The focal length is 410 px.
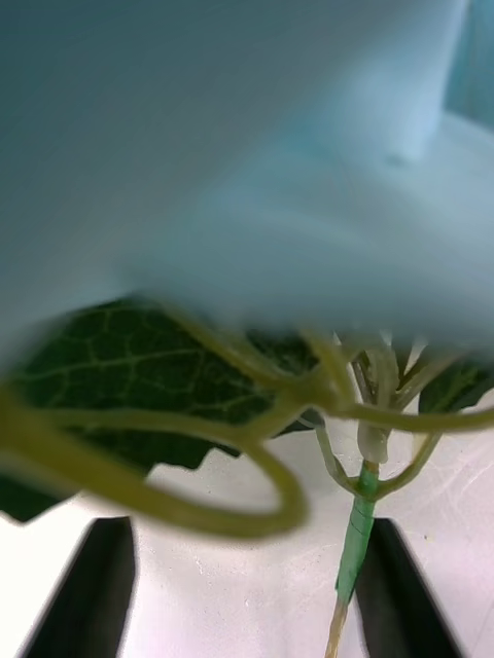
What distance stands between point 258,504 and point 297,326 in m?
0.055

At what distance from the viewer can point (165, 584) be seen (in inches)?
4.95

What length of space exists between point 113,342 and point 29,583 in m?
0.090

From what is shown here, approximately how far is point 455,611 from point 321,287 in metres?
0.111

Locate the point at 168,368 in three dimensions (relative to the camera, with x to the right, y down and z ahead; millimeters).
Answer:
(-19, 10, 100)

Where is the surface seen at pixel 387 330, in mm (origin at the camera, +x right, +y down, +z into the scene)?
(39, 0, 109)

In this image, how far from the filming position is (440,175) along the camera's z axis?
0.090m

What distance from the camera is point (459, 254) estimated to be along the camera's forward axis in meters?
0.093

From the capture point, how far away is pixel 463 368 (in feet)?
0.361

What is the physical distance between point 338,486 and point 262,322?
5.3 centimetres

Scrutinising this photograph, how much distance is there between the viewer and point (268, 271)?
0.347ft

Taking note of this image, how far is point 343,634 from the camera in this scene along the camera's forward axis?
12.8 cm

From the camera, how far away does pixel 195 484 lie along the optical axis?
119 mm

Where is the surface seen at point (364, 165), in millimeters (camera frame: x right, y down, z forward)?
(27, -37, 89)

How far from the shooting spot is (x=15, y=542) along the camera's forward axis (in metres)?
0.123

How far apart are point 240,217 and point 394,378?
6.1cm

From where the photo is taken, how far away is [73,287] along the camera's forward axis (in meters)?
0.104

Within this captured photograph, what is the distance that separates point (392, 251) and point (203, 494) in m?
0.087
